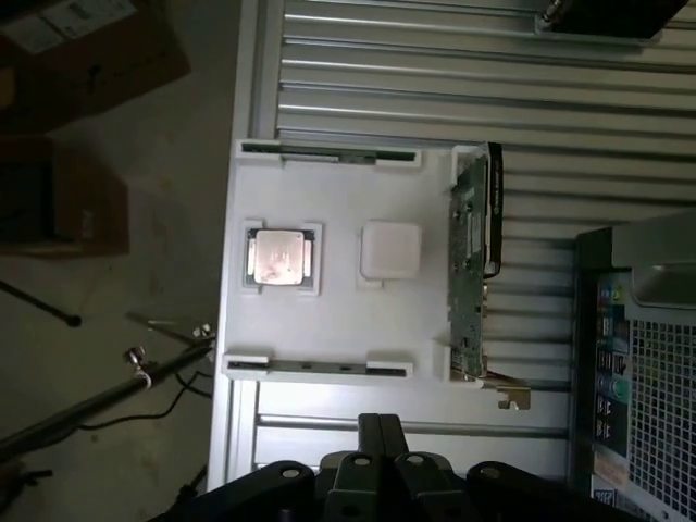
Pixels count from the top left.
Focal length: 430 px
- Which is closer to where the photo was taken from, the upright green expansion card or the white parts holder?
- The upright green expansion card is closest.
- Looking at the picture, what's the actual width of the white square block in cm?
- About 2.8 cm.
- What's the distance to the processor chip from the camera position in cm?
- Close to 33.4 cm.
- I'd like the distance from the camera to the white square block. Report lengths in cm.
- Roughly 20.6 cm from the viewpoint.
